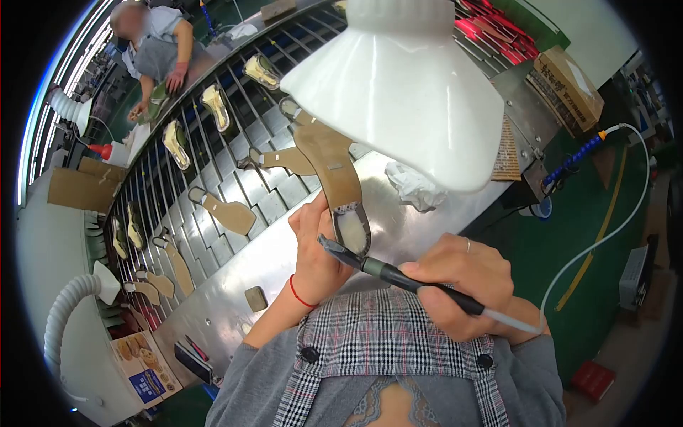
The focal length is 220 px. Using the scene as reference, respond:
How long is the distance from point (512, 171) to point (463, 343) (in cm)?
40.6

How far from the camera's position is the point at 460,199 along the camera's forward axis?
416 mm

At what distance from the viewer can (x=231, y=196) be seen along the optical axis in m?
0.527

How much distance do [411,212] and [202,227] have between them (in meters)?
0.572

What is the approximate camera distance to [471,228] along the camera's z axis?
0.758 meters

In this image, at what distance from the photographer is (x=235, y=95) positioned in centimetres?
84.0

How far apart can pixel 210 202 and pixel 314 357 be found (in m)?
0.520

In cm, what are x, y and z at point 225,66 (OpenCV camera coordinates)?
(-52.1, -62.9, 62.6)

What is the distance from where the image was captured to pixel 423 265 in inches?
5.66

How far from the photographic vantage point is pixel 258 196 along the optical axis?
51.6 cm

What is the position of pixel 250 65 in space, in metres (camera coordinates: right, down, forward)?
(-0.315, -0.479, 0.506)

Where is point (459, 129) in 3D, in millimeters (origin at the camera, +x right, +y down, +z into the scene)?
(55, -46, 94)

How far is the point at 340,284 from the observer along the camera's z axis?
24.7 centimetres

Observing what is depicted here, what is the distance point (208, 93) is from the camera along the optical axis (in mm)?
508

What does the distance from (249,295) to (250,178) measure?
294 millimetres

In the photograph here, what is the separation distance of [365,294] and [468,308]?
173mm

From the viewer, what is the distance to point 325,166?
0.711 feet

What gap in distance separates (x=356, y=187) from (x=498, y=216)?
704 millimetres
